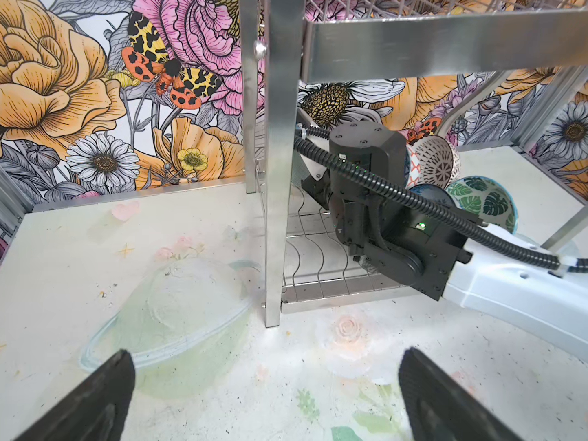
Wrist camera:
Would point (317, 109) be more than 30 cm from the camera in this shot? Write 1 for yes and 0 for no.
1

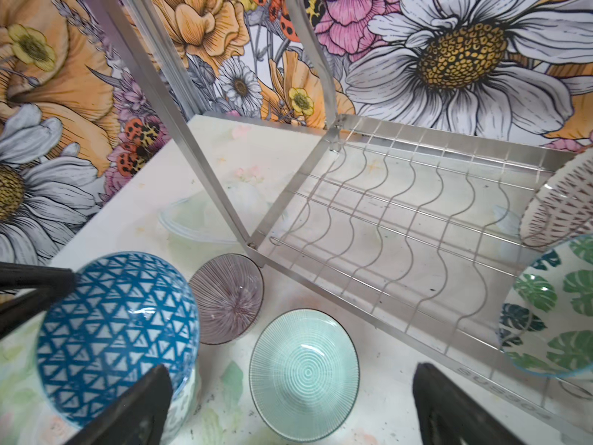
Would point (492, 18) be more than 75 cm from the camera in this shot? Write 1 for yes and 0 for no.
0

